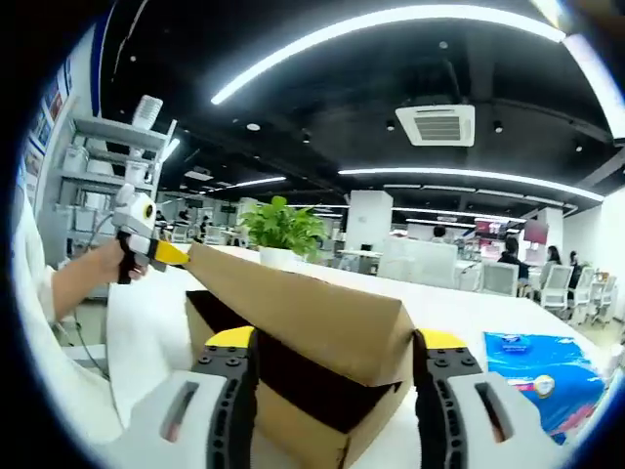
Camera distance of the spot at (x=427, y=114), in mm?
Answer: The camera is 1891 millimetres from the spot at (x=427, y=114).
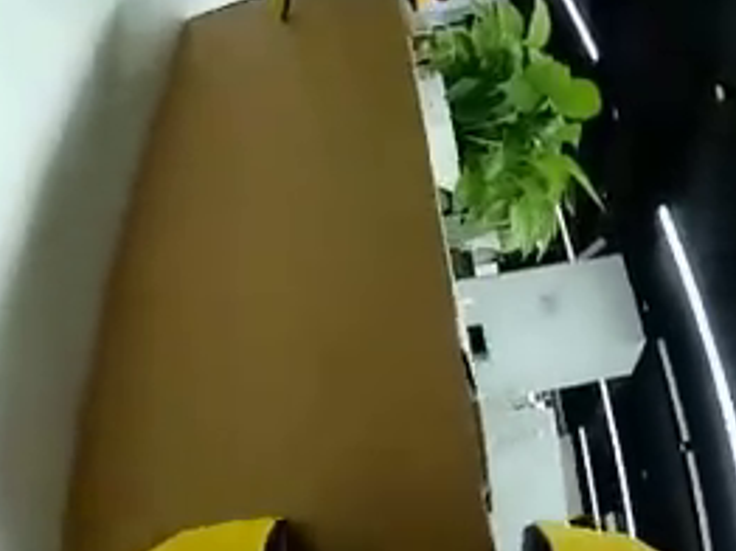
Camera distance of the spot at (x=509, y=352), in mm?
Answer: The camera is 5262 millimetres from the spot at (x=509, y=352).
